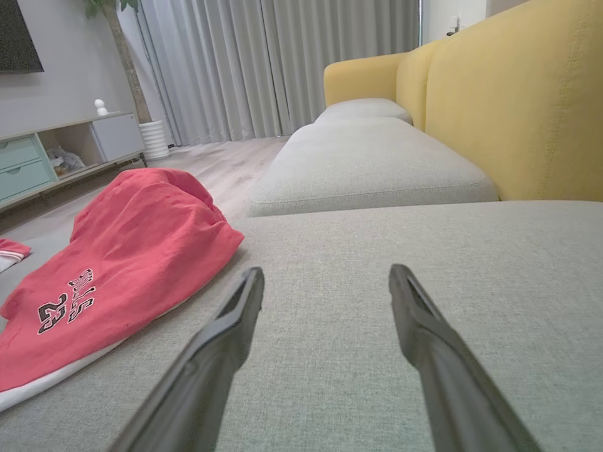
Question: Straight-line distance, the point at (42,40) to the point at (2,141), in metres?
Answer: 1.20 m.

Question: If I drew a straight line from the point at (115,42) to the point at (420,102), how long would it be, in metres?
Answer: 2.93 m.

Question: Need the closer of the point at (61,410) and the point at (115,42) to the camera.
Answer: The point at (61,410).

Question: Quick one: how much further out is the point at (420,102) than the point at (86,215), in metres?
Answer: 1.26 m.

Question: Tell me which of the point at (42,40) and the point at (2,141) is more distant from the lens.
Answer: The point at (42,40).

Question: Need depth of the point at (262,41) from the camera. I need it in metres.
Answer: 3.50 m.

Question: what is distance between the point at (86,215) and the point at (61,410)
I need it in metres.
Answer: 0.20 m.

